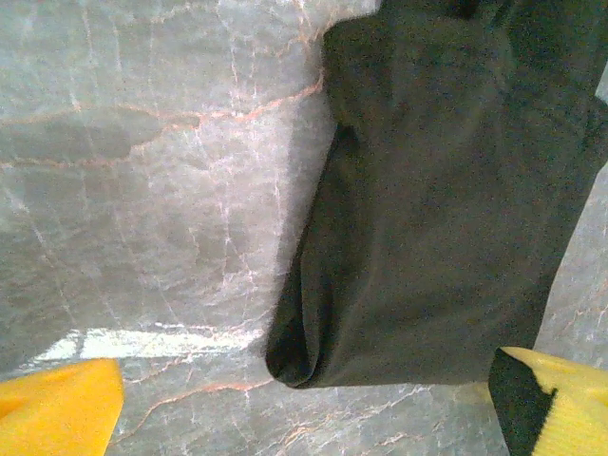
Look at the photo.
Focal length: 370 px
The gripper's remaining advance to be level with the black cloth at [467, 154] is 12 cm.
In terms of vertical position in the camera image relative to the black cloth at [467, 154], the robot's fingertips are further down.
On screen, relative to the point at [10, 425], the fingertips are higher.
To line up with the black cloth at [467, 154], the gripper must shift right.
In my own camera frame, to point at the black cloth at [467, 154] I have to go up.
